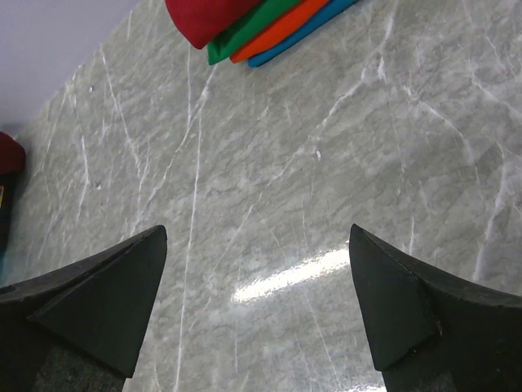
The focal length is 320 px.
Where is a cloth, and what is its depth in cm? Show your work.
Pixel: (267, 11)
Edges: (243, 17), (255, 33)
Apparent size = √((255 - 243)² + (33 - 17)²) = 20 px
Real size ≈ 1.9 cm
Depth = focal length · real size / apparent size = 320 · 1.9 / 20 = 30.4 cm
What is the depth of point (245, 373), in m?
0.293
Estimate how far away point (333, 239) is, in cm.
27.4
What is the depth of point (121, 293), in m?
0.104
